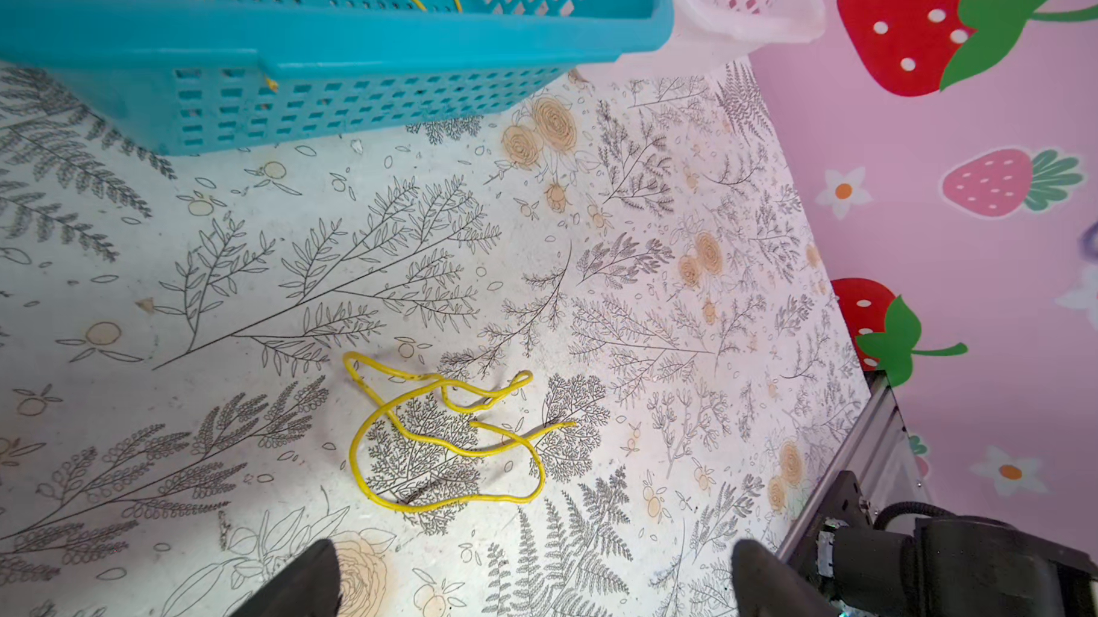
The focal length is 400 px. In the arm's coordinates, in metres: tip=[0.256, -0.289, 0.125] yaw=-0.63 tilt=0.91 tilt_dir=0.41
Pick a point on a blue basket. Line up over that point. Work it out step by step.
Blue basket: at (167, 60)
Spot straight below the gripper: (399, 513)
Gap right in the picture ≈ -0.084 m
Gap up in the picture ≈ 0.096 m
Picture right, in the arm's axes = (cos(yaw), sin(yaw)) = (cos(-0.63), sin(-0.63)) = (0.808, -0.589)
Picture up, in the arm's axes = (-sin(yaw), cos(yaw)) = (0.589, 0.808)
Move = gap right × picture right + gap up × picture up = -0.084 × (0.808, -0.589) + 0.096 × (0.589, 0.808) = (-0.011, 0.127) m
Goal = tip + move = (0.256, -0.289) + (-0.011, 0.127) = (0.245, -0.162) m
Length of the move = √((-0.011)² + 0.127²) = 0.127 m
Lined up to begin with (within 0.02 m)? 0.127 ≥ 0.02, so no
